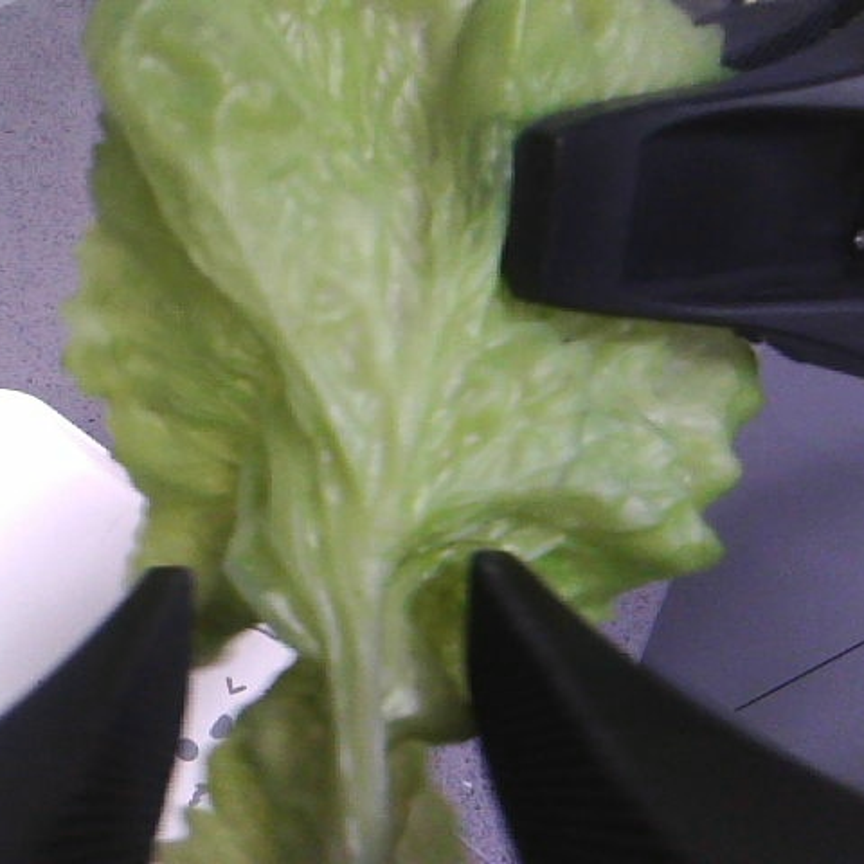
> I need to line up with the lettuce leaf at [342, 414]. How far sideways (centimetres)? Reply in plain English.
Relative to the jaws, the side-to-side position of the lettuce leaf at [342, 414] is 0.2 cm to the right.
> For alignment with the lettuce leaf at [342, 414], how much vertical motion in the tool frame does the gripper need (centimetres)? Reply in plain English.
Viewed through the wrist-mounted camera, the lettuce leaf at [342, 414] is displaced vertically from the gripper's boresight by 2.9 cm up.
